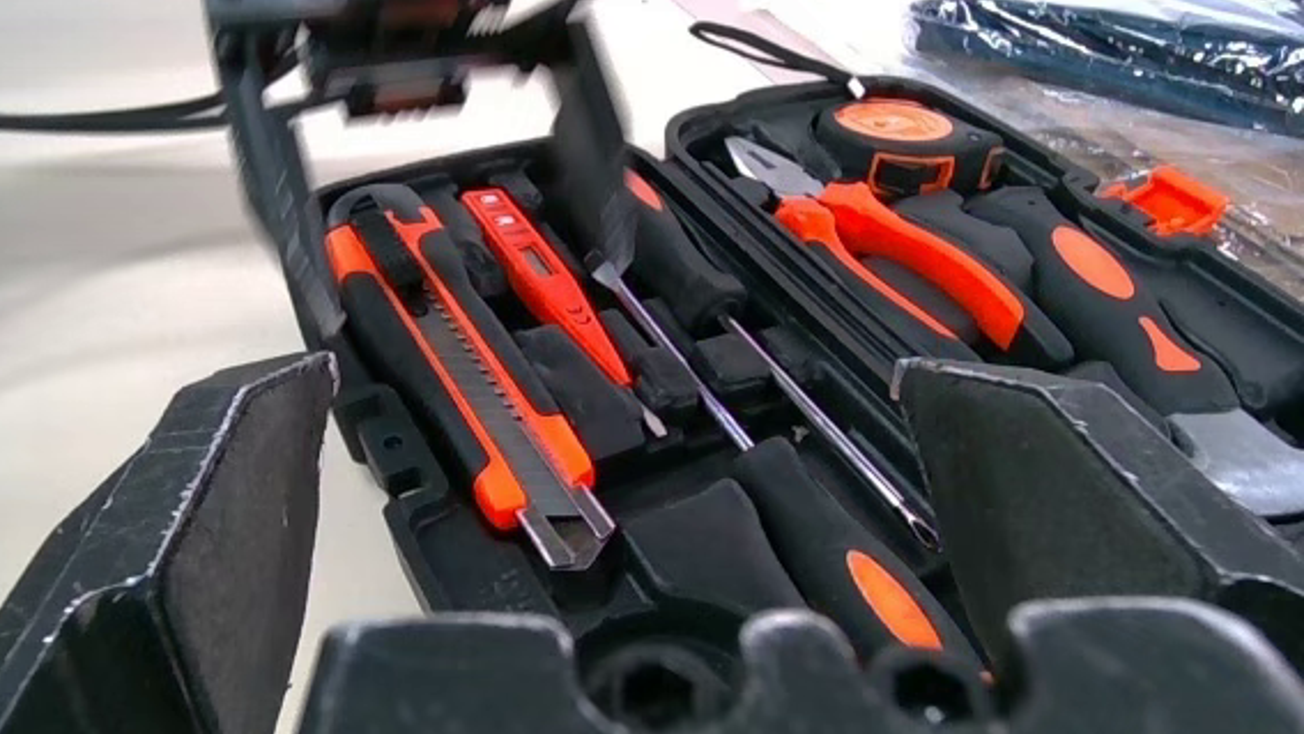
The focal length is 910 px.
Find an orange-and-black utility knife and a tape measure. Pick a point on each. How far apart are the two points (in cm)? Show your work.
Orange-and-black utility knife: pixel (840, 217), depth ≈ 31.3 cm
Tape measure: pixel (902, 148), depth ≈ 33.4 cm
Offset across the image ≈ 4.1 cm
Depth offset = 33.4 - 31.3 = 2.1 cm
Straight-line distance = √(offset across the image² + depth offset²) = √(4.1² + 2.1²) = 4.6 cm
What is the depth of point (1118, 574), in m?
0.07
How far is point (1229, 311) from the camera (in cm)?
28.4
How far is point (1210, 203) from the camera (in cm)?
32.8
